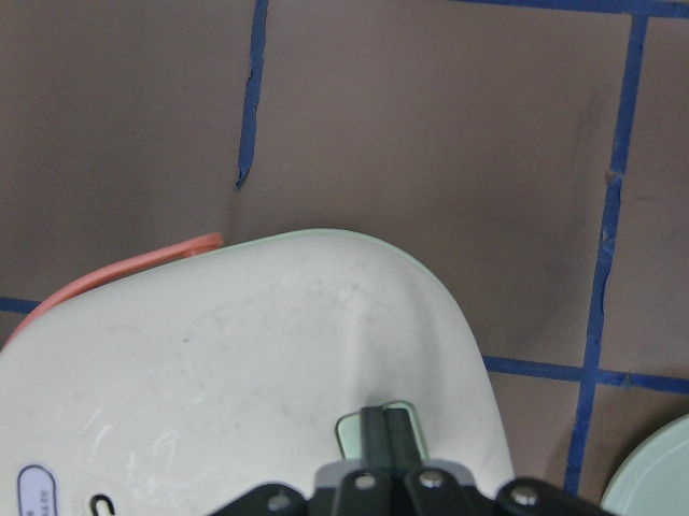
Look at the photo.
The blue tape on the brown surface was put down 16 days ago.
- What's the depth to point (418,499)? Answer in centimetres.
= 10.7
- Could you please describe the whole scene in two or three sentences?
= A large white object with a rounded end, a pale green edge and a coral-coloured curved bar sits on a brown surface marked with strips of blue tape. A black gripper reaches in from the bottom, over a small pale green part on the white top. Part of a round, pale green object is visible at the lower right.
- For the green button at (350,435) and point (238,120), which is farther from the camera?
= point (238,120)
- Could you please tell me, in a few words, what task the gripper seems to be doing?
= Pressing a button on an appliance
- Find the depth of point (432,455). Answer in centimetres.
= 15.6
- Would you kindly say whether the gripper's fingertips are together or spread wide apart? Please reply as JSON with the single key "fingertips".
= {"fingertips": "together"}
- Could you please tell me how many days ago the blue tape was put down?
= The blue tape was put down 16 days ago.
